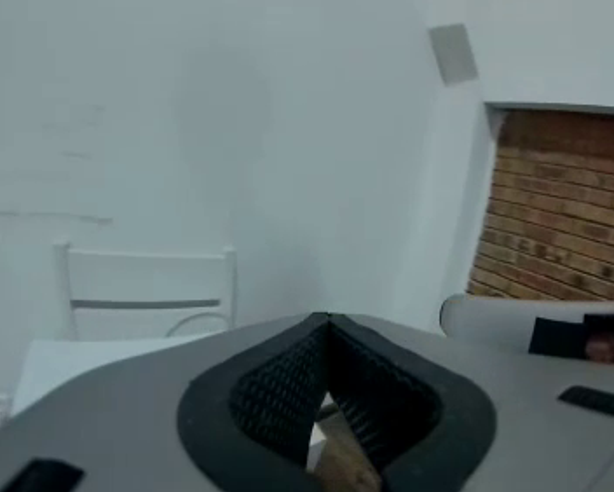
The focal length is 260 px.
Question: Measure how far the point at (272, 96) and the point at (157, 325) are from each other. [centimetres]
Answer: ~55.4 cm

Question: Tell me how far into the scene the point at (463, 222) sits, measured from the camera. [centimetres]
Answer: ~86.2 cm

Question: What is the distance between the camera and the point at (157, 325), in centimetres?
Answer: ~53.9 cm

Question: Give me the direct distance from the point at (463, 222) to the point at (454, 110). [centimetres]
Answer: ~41.1 cm

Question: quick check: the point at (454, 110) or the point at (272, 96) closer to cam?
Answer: the point at (272, 96)

